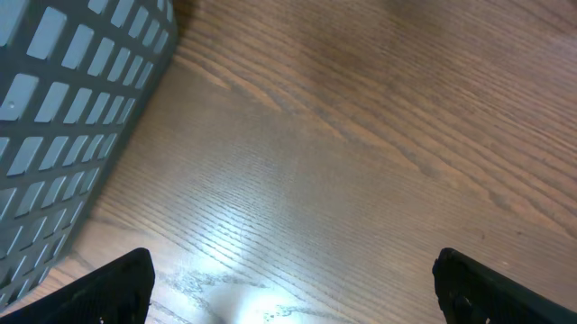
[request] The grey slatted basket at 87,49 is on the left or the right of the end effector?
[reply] Left
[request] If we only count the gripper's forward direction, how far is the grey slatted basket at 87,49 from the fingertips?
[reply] 11.8 cm
